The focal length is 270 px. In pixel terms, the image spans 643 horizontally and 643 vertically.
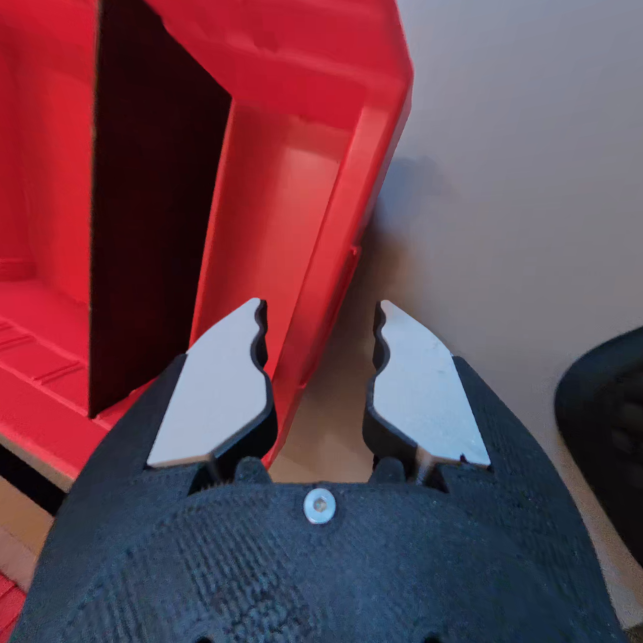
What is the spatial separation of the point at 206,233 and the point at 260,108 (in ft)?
0.265

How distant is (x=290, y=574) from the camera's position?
0.042m

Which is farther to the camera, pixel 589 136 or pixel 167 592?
pixel 589 136

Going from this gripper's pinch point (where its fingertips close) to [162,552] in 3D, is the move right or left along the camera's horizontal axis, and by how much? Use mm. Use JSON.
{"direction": "left", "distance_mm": 26}

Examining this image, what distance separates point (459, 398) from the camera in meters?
0.076

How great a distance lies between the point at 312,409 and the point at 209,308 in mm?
110

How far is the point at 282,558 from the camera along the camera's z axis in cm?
4.3

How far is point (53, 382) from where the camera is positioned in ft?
0.567

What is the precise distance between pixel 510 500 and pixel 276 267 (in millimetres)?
160

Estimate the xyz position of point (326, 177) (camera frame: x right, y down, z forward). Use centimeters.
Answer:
(0.3, -8.3, 15.5)

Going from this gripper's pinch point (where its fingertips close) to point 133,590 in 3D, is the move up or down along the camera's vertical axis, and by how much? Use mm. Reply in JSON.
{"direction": "down", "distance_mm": 49}

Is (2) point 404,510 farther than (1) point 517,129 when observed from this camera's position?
No

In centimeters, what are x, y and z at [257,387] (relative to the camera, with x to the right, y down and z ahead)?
(-1.9, 1.9, 7.9)

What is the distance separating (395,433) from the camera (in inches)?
2.63

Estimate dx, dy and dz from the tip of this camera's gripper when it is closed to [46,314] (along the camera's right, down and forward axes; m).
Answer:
(-0.221, 0.004, 0.072)

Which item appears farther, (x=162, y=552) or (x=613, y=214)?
(x=613, y=214)

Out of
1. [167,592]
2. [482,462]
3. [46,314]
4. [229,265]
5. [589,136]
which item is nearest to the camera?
[167,592]

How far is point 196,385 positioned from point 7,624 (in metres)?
0.532

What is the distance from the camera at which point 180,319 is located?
0.193m

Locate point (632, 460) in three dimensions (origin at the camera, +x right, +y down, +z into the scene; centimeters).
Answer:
(15.7, 7.0, 13.6)

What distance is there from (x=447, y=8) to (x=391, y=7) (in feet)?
0.302

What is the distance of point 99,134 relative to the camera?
4.12 inches

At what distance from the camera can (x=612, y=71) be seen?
0.380ft

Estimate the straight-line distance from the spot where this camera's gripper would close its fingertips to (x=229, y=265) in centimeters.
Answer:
8.4

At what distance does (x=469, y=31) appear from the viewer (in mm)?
125

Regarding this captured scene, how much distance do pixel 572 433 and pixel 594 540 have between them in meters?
0.089

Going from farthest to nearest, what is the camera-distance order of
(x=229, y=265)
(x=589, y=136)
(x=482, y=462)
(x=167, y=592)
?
(x=229, y=265) > (x=589, y=136) > (x=482, y=462) > (x=167, y=592)
